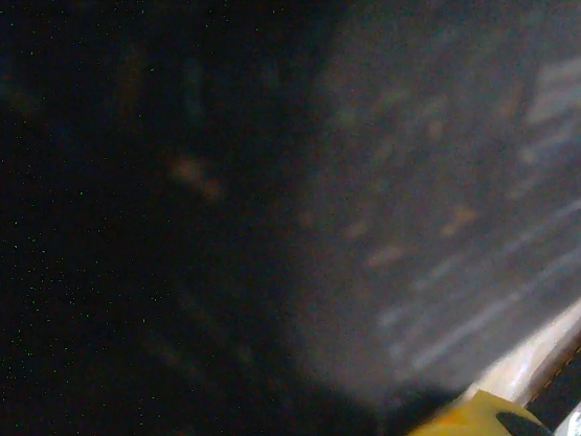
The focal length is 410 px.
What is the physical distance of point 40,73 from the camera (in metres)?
0.028

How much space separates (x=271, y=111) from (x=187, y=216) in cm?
1.0

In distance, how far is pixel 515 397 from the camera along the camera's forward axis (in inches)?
10.97

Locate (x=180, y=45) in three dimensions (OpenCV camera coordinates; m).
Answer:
(-0.008, -0.012, 0.029)

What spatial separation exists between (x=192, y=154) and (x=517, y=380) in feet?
1.009

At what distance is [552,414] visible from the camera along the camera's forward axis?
0.878 feet

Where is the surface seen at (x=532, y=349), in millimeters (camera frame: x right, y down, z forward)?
(155, 85, 267)

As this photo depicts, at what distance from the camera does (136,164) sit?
0.029m

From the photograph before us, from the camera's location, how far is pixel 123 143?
0.029m

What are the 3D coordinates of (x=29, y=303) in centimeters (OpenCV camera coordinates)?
(-1.9, 0.6, 2.9)

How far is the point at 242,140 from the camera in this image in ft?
0.100

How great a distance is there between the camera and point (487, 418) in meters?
0.061

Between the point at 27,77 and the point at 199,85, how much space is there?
12 millimetres

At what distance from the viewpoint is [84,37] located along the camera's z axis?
0.028 m

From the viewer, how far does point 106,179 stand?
0.095 ft
